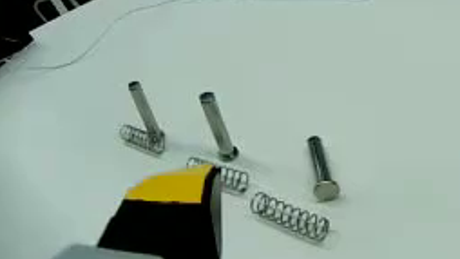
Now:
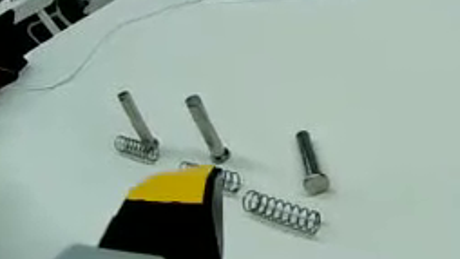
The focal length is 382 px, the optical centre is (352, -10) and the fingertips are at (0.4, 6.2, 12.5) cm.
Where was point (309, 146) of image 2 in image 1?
[320, 152]
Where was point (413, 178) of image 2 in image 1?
[422, 189]
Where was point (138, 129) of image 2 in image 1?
[145, 120]
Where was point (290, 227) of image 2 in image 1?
[298, 232]
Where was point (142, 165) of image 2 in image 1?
[147, 157]
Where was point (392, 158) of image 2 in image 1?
[402, 169]
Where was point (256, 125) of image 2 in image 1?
[267, 126]
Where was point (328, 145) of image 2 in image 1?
[338, 151]
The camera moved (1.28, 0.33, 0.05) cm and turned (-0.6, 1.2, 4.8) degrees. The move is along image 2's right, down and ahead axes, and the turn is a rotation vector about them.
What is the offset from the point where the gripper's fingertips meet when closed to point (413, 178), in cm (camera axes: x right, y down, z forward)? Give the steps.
Same point in image 1: (422, 189)
Lens distortion: too large to triangulate
Depth ≈ 22.0 cm
Right of the camera ≈ 3.9 cm
Down from the camera ≈ 11.9 cm
Offset = (right, down, depth) − fingertips = (3.9, 11.9, 22.0) − (0.4, 6.2, 12.5) = (3.5, 5.7, 9.5) cm
Between the fingers? no
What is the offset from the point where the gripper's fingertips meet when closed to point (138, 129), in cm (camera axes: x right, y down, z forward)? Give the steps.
Same point in image 1: (145, 120)
Lens distortion: too large to triangulate
Depth ≈ 28.3 cm
Right of the camera ≈ -18.9 cm
Down from the camera ≈ 12.2 cm
Offset = (right, down, depth) − fingertips = (-18.9, 12.2, 28.3) − (0.4, 6.2, 12.5) = (-19.3, 6.0, 15.8) cm
Between the fingers? no
